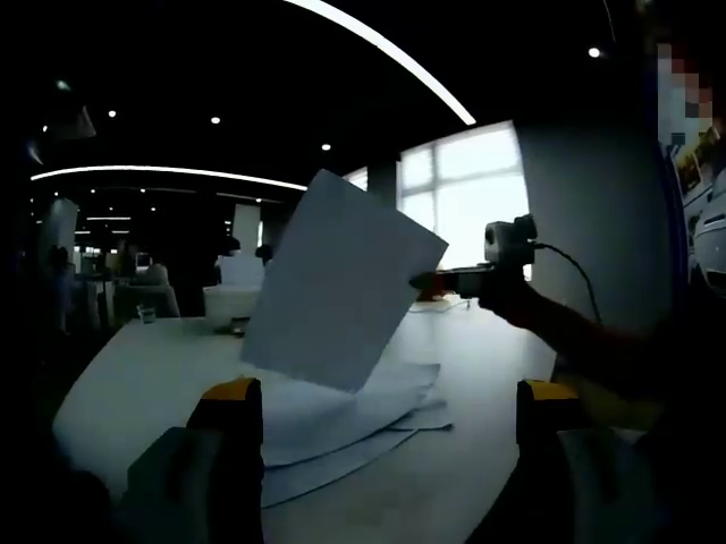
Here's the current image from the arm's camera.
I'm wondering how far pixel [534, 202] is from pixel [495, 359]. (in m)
About 2.040 m, straight-line.
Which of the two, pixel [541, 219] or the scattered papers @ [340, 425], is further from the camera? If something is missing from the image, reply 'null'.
Pixel [541, 219], it's more distant.
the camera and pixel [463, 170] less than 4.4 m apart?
Yes.
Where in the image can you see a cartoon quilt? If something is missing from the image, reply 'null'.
null
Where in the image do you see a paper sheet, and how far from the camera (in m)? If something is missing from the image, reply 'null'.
[340, 283], 0.304 m
